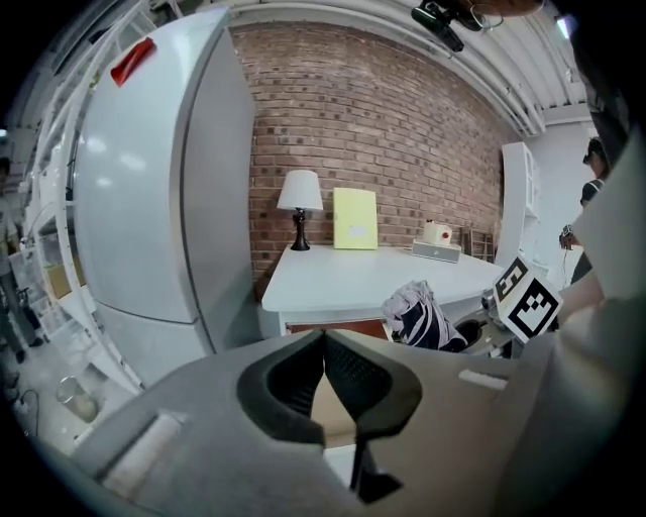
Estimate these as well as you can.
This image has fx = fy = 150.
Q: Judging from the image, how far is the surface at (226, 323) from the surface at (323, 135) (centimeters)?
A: 99.3 cm.
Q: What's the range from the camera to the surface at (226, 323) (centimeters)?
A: 44.9 cm.
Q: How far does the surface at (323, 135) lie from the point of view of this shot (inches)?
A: 27.9 in.
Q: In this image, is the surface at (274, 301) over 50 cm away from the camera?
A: No.
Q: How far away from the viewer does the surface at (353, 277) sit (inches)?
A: 17.4 in.
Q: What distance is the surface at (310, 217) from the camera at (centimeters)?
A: 82.5 cm.
